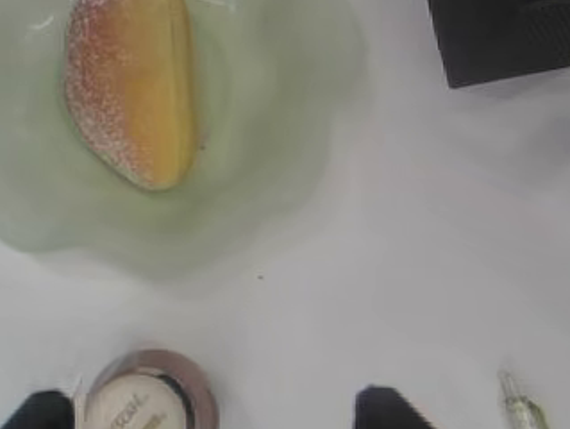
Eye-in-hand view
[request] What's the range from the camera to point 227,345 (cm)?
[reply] 44.7 cm.
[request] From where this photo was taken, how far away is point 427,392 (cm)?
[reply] 45.1 cm.
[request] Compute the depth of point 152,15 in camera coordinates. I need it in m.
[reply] 0.413 m.
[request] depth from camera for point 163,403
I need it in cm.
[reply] 27.8 cm.
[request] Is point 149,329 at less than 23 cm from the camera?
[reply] No.
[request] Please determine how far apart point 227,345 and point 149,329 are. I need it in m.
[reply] 0.041 m.
